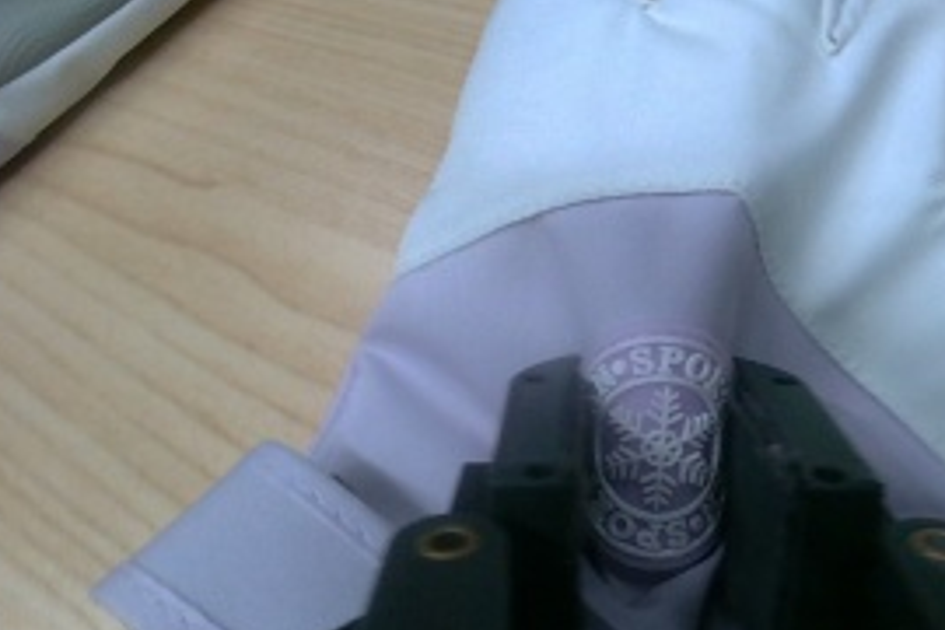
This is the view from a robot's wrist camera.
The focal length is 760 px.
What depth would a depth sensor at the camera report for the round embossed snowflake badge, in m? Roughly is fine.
0.09 m

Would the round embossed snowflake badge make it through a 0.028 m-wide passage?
yes

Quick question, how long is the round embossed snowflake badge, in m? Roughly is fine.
0.03 m

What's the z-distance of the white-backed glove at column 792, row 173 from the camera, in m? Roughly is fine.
0.09 m

